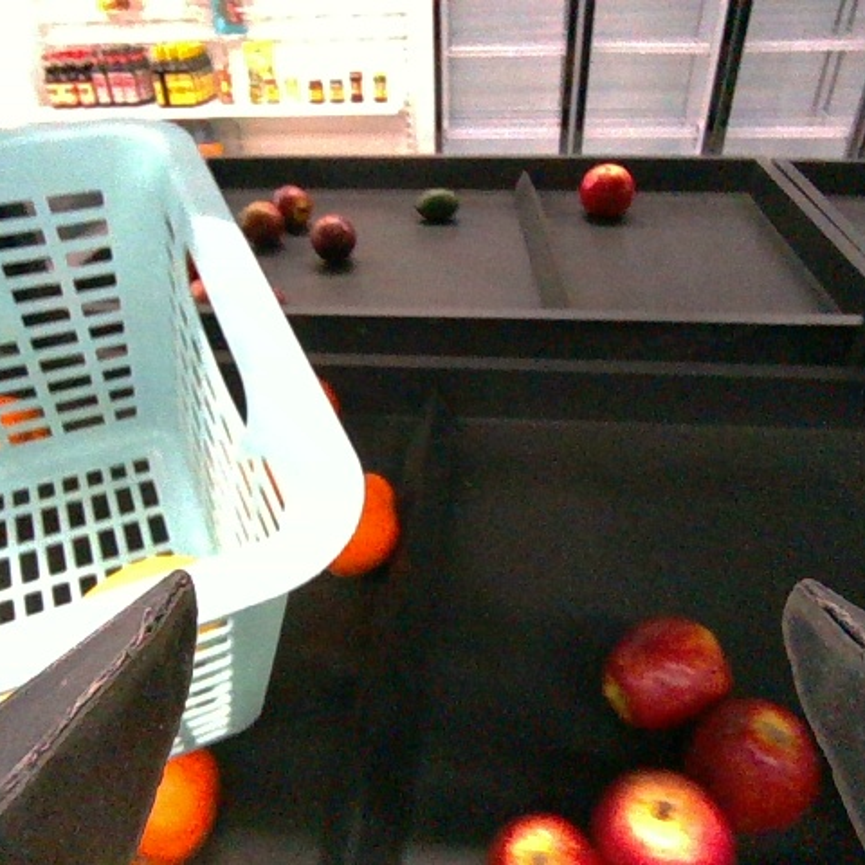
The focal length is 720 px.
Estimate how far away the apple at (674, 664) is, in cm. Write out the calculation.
Actual span ≈ 8.7 cm
Endpoints: (613, 705), (715, 637)
Span in pixels = √((715 - 613)² + (705 - 637)²) = 123 px
Distance from the camera = focal length × actual span / span in pixels = 720 × 8.7 / 123 = 50.9 cm
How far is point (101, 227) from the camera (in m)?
0.37
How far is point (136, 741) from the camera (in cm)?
8.2
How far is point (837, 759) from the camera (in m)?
0.09
